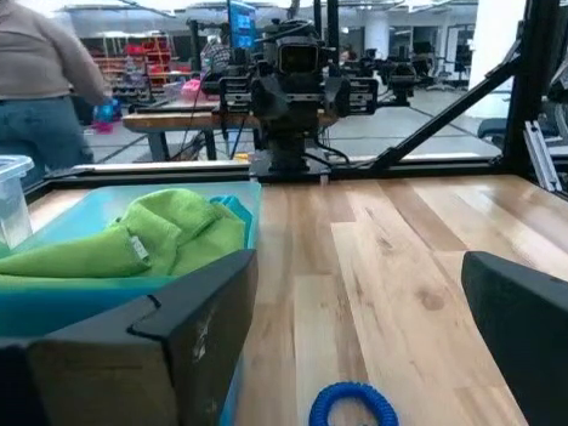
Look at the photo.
If I wanted my jaws lined up with the lime-green cloth at pixel (102, 254), how far would I slide sideways in cm?
Centering the tool tip on the lime-green cloth at pixel (102, 254) calls for a sideways translation of 19.0cm left.
how far in front of the tool tip is the lime-green cloth at pixel (102, 254), along the approach
(Unit: cm)
The gripper's remaining advance to be level with the lime-green cloth at pixel (102, 254) is 19.3cm.
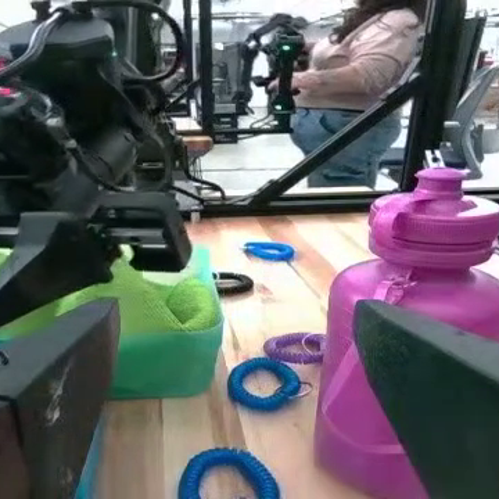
If I wanted my jaws lined up with the bottle at pixel (434, 226), how far would I slide sideways in cm?
Centering the tool tip on the bottle at pixel (434, 226) calls for a sideways translation of 9.8cm right.
how far in front of the tool tip is the lime-green cloth at pixel (161, 309), along the approach
(Unit: cm)
The gripper's remaining advance to be level with the lime-green cloth at pixel (161, 309) is 18.3cm.
